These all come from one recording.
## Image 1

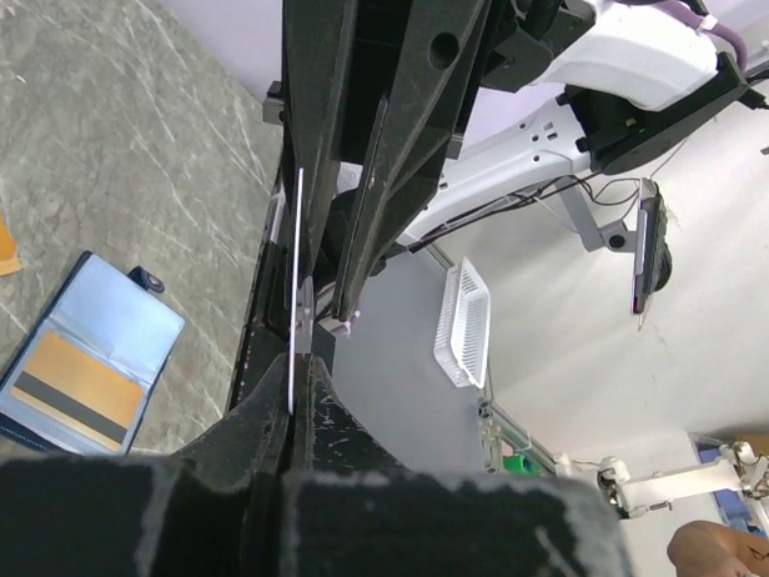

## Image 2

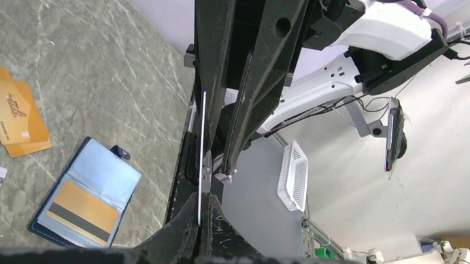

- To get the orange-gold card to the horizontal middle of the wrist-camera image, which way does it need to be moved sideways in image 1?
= right
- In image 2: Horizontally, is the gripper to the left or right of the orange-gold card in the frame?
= right
